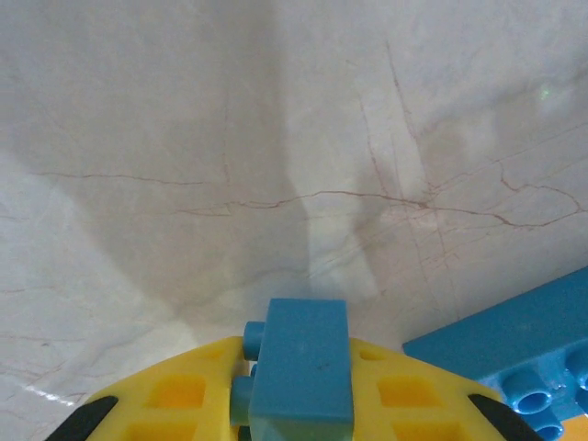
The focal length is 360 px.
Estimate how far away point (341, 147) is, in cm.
7.9
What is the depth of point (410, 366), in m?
0.073
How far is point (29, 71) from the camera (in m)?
0.069
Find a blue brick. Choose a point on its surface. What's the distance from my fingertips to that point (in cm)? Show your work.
Where the fingertips would meet: pixel (291, 358), depth ~ 9.3 cm
Blue brick: pixel (300, 401), depth ~ 6.9 cm
Ahead = object depth - fingertip depth = 6.9 - 9.3 = -2.4 cm
Right of the fingertips ~ 0.2 cm
Down from the fingertips ~ 0.0 cm
Total distance = sqrt(ahead**2 + right**2 + down**2) = sqrt((-2.4)**2 + 0.2**2 + 0.0**2) = 2.4 cm
